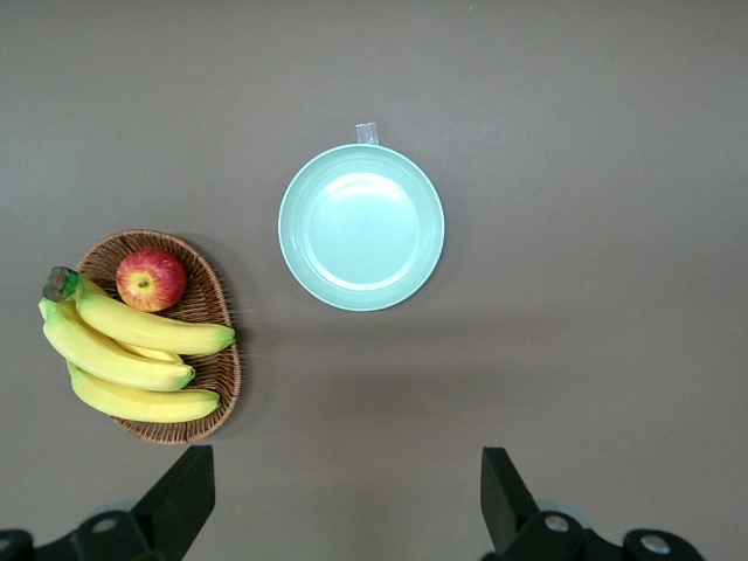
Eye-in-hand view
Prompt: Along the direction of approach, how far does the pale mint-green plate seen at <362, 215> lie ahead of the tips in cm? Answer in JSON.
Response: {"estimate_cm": 40.0}

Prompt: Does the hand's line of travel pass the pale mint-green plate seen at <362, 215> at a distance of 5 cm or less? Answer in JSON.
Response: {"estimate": false}

